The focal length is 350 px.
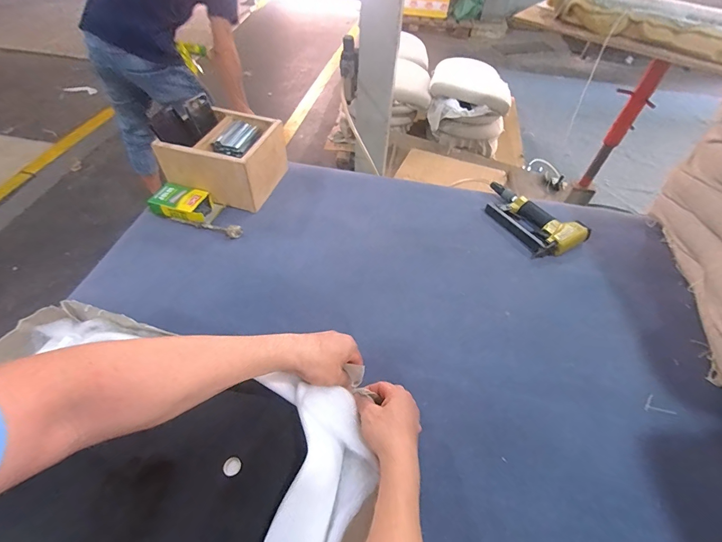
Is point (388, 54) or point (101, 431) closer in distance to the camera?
point (101, 431)

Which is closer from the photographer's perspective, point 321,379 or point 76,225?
point 321,379

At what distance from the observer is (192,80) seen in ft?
4.451

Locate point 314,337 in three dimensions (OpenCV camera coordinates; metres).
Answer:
(-0.061, 0.089, 0.471)

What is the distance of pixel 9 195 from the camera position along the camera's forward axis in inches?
76.62

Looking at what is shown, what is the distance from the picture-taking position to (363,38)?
1175mm

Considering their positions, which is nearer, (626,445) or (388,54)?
(626,445)

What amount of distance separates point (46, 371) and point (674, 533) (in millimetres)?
725

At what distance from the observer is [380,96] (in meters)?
1.305

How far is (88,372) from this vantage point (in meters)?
0.296

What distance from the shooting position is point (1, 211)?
185.5 centimetres

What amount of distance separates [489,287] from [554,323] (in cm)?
13.1

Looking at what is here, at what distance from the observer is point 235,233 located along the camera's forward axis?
753 mm

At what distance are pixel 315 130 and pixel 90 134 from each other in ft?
4.744

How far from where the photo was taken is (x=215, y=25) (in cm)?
131.4

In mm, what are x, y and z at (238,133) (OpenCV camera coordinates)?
(-291, -328, 841)

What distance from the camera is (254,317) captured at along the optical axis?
0.640m

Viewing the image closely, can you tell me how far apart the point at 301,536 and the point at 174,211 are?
674 mm

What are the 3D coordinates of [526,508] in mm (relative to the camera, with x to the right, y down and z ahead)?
(222, 318, 474)

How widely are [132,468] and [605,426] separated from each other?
0.666 meters

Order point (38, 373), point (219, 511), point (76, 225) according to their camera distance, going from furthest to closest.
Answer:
point (76, 225)
point (219, 511)
point (38, 373)

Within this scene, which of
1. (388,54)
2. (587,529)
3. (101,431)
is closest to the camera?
(101,431)

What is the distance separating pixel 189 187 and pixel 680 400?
1030 mm
